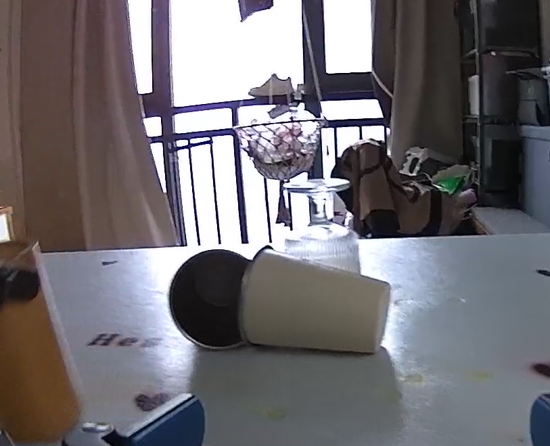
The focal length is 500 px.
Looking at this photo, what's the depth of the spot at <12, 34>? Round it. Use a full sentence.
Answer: The distance between the lens and the spot at <12, 34> is 265 cm.
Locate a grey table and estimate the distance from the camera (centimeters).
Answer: <469, 347>, 35 cm
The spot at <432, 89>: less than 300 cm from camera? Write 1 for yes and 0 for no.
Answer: 1
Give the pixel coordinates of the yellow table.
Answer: I'd need a view that shows the yellow table, and this one doesn't.
